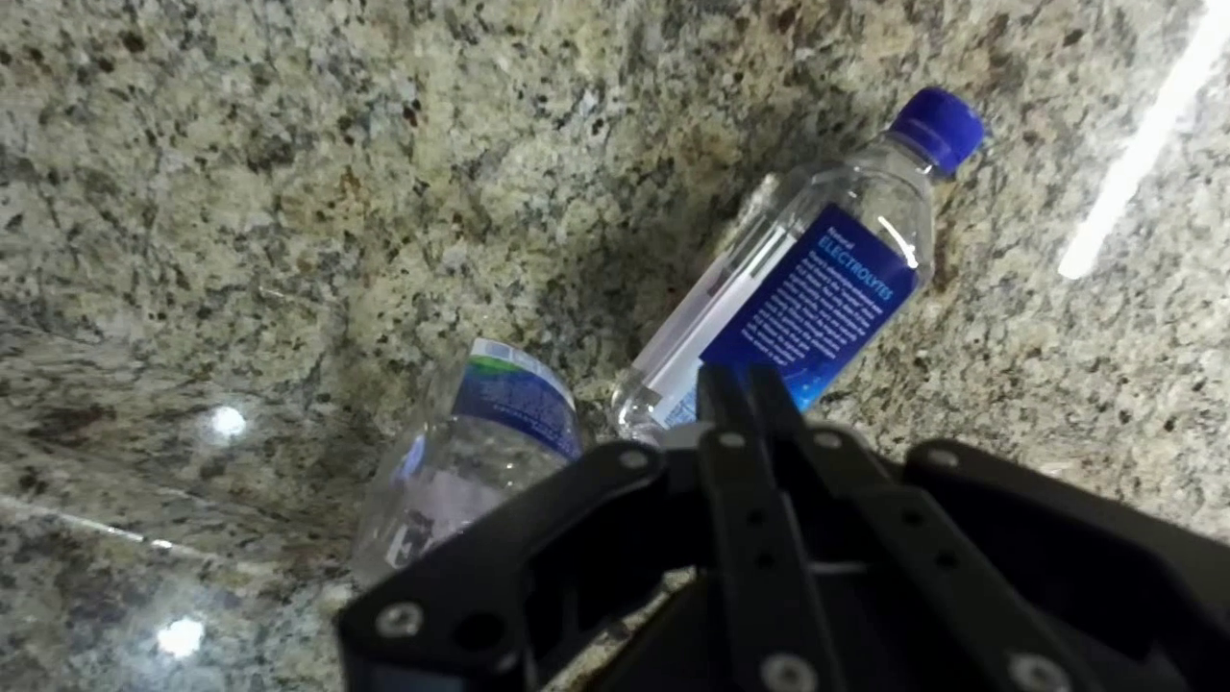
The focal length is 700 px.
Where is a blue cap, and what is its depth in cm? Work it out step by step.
Position in the image: (937, 121)
Edges: (908, 102), (973, 152)
Apparent size = √((973 − 908)² + (152 − 102)²) = 82 px
Actual size ≈ 3.0 cm
Depth = focal length × actual size / apparent size = 700 × 3.0 / 82 = 25.6 cm
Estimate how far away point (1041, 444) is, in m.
0.355
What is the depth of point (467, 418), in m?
0.214
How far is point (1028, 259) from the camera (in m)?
0.322
